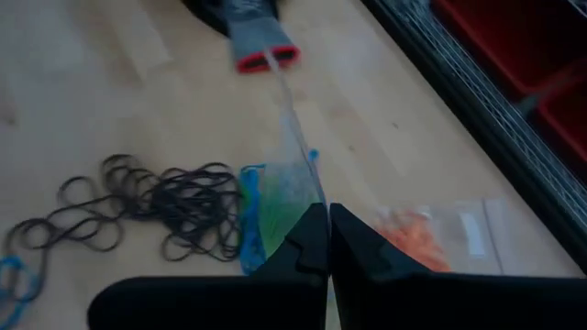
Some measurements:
Q: How far back from the lens is the point at (259,105)? Roughly is fine.
A: 36 cm
Q: How far back from the lens is the point at (226,250)? Roughly is fine.
A: 29 cm
Q: How far back from the lens is the point at (146,230)? Roughly is fine.
A: 29 cm
Q: How far back from the lens is the point at (407,211)? Roughly is fine.
A: 34 cm
Q: How far back from the lens is the point at (116,163)? Roughly is fine.
A: 31 cm
Q: How far back from the lens is the point at (272,103)? Roughly is fine.
A: 37 cm
Q: What's the distance from my viewpoint to the point at (169,259)? Roughly is fine.
A: 28 cm
Q: distance the point at (272,103) and the point at (226,250)
Roughly is fine.
A: 18 cm
